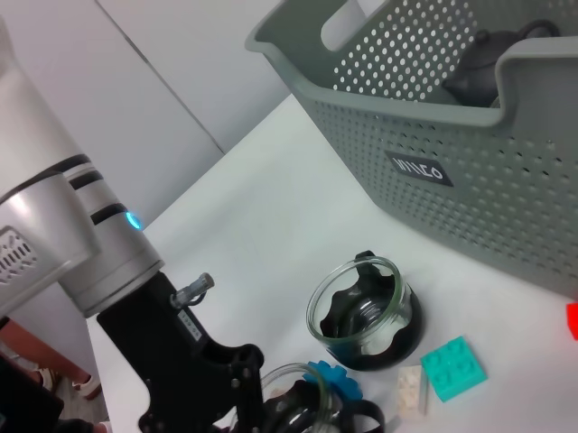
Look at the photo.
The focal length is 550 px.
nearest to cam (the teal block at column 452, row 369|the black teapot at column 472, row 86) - the teal block
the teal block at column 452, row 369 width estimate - 3.1 centimeters
